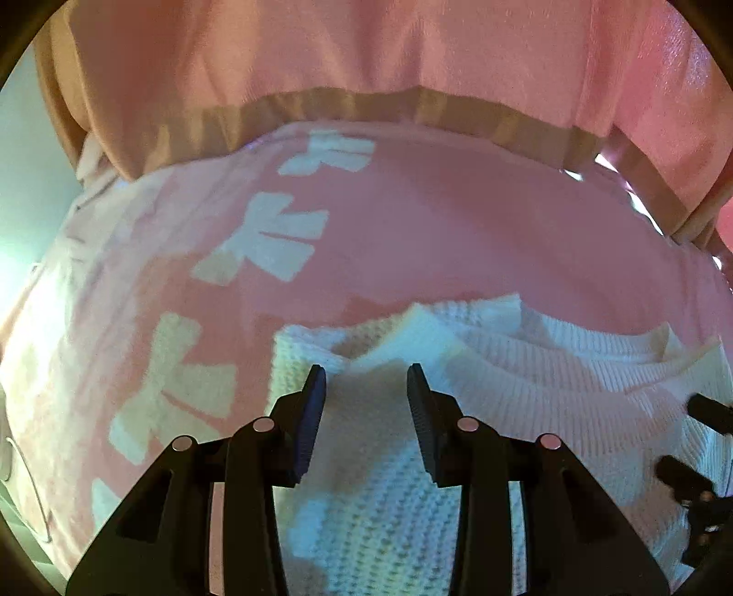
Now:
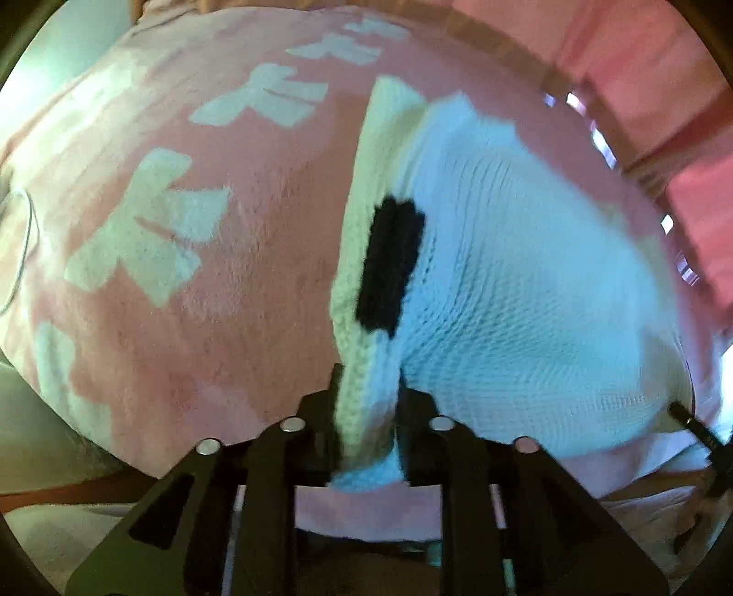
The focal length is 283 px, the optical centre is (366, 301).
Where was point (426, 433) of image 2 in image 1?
on the gripper
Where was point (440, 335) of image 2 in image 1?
out of view
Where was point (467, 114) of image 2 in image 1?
hidden
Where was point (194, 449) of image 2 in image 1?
on the gripper
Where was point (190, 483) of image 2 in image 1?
on the gripper
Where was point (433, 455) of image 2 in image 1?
on the gripper
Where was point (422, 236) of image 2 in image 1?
out of view
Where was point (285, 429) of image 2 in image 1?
on the gripper
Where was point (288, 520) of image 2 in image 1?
on the gripper
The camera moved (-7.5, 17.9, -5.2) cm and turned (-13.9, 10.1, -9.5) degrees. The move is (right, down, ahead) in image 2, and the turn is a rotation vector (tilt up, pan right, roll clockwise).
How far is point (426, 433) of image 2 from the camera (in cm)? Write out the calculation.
Same point in image 1: it moves with the camera, so can't triangulate
Depth by eye ≈ 7.2 cm
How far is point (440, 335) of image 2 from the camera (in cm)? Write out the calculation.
Same point in image 1: out of view, so can't triangulate
Depth by eye ≈ 13.2 cm
